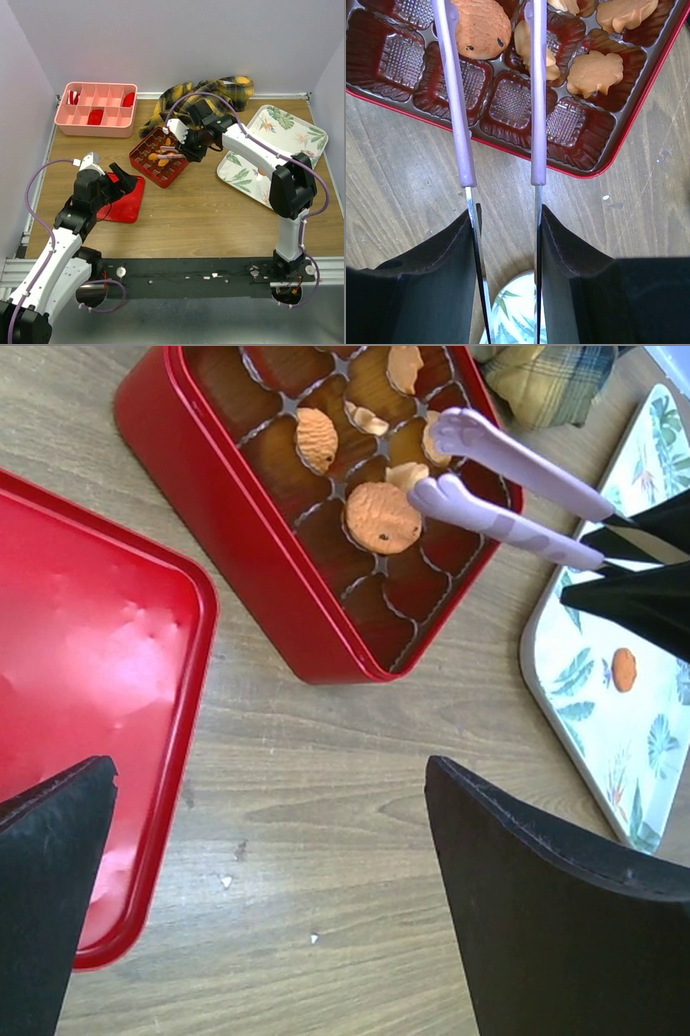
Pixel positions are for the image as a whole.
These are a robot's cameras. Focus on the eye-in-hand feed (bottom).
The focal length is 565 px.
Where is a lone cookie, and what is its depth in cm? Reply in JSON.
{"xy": [624, 668], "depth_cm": 54.3}
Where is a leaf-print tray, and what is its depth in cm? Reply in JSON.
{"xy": [653, 476], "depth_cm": 61.6}
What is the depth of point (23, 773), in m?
0.228
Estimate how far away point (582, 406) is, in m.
0.421
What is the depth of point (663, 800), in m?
0.589
